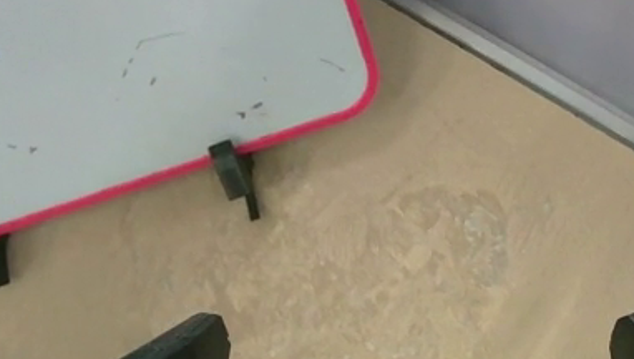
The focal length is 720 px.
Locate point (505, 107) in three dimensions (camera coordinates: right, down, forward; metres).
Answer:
(0.113, -0.043, 0.425)

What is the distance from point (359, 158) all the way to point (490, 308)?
117mm

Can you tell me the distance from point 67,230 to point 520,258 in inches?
10.48

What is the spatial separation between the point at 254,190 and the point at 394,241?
0.09 meters

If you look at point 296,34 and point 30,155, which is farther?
point 30,155

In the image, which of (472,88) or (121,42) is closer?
(121,42)

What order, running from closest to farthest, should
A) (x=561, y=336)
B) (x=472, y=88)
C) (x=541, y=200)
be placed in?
(x=561, y=336) → (x=541, y=200) → (x=472, y=88)

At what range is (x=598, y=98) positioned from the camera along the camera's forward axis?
45.4cm

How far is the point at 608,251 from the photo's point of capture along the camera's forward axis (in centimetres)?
38.5

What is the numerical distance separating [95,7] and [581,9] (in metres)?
0.26

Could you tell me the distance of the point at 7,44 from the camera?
0.38 meters

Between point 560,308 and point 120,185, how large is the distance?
25.2cm

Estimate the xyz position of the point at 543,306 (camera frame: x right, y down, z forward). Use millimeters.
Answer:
(125, 70, 382)

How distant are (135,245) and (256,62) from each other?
134 mm

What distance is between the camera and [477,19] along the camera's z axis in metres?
0.49

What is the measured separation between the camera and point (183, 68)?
1.271 ft

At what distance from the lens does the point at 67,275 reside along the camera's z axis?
0.44 metres

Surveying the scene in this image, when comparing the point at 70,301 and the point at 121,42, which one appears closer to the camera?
the point at 121,42

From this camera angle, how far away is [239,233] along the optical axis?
0.43 metres

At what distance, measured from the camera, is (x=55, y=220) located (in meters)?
0.45

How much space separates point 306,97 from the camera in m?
0.40

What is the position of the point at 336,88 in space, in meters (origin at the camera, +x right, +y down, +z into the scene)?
(0.012, -0.048, 0.396)

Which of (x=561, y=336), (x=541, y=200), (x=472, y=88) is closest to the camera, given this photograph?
(x=561, y=336)
